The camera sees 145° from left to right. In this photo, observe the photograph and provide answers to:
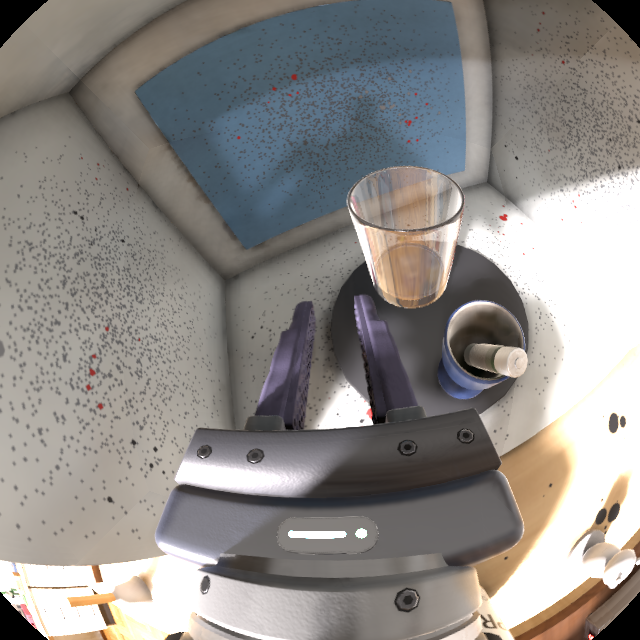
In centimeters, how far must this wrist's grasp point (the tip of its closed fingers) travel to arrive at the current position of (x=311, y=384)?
8.3

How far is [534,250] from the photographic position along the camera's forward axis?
0.207 m

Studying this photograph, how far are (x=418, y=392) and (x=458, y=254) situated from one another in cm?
14.1

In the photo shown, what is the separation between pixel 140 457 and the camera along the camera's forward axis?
106 millimetres

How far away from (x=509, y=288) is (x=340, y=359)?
0.168 m

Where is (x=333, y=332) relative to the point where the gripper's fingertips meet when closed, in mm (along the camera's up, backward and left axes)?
(-18, -51, -2)

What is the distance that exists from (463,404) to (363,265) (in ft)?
0.517

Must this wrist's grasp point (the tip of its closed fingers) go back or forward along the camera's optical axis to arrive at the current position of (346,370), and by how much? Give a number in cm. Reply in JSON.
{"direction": "forward", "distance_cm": 3.1}

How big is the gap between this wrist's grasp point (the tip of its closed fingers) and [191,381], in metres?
0.131

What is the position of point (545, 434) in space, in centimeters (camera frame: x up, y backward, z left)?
(-9.5, -13.5, -18.7)

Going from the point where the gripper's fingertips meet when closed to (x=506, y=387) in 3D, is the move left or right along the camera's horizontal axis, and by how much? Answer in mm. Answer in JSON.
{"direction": "right", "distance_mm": 131}

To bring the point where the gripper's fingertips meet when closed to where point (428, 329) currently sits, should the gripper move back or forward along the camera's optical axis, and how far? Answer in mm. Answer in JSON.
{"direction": "forward", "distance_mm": 25}

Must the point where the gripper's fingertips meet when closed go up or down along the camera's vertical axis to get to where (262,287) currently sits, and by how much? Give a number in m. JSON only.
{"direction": "up", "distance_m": 0.032}

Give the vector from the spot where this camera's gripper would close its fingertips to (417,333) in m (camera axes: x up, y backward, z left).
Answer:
(-0.018, -0.027, -0.069)

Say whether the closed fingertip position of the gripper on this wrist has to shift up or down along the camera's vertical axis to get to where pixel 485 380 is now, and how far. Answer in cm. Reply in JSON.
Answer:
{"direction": "down", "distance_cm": 3.8}

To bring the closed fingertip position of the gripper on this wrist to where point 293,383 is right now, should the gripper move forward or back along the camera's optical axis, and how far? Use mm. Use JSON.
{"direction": "back", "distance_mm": 73}

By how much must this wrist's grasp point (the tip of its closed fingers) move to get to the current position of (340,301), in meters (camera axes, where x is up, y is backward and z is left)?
(0.010, -0.064, -0.009)

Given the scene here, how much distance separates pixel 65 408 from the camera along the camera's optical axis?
0.073m

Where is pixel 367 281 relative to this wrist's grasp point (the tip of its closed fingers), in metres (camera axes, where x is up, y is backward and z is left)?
(0.029, -0.066, -0.035)

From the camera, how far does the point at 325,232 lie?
11.97 inches
